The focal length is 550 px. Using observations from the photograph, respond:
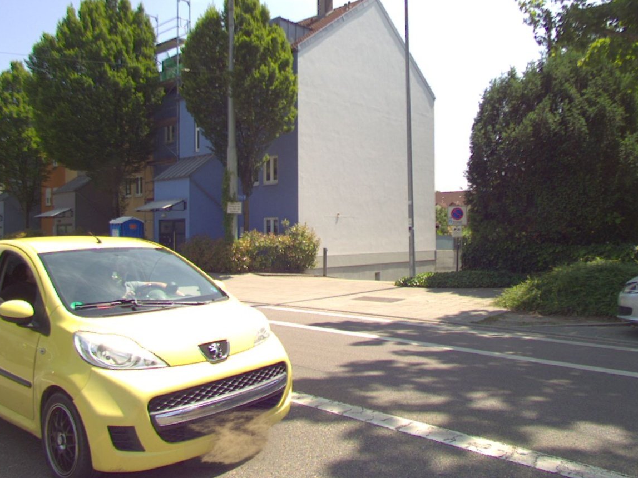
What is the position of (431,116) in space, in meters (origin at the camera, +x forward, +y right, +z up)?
(32.20, 6.56, 6.94)

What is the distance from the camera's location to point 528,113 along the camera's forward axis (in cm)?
1525

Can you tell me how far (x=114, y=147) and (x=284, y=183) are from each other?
364 inches

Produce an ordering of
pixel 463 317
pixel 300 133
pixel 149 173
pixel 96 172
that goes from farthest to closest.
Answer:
1. pixel 149 173
2. pixel 96 172
3. pixel 300 133
4. pixel 463 317

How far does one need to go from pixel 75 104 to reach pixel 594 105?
21555mm

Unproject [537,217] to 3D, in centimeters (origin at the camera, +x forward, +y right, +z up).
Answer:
(1509, 591, 59)

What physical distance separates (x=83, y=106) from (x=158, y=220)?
6131mm

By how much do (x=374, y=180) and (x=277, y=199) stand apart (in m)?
5.83

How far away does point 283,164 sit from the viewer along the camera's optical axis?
24167mm

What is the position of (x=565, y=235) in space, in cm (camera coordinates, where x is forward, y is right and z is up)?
(1504, 666, 8)

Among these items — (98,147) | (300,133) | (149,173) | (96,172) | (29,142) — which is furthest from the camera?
(29,142)

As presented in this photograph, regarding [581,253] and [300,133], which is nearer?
[581,253]

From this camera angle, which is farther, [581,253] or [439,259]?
[439,259]

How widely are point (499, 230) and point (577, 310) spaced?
5.81 m

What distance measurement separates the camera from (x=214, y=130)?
71.3 feet

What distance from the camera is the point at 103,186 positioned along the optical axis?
93.3ft

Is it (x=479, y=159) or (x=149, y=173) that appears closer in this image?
(x=479, y=159)

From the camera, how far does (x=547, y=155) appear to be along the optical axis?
46.9 feet

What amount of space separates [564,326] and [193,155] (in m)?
20.8

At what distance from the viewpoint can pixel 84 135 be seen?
86.8ft

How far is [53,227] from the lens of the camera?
130 ft

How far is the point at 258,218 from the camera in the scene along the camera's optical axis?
25213mm

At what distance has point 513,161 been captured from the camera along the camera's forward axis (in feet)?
48.3
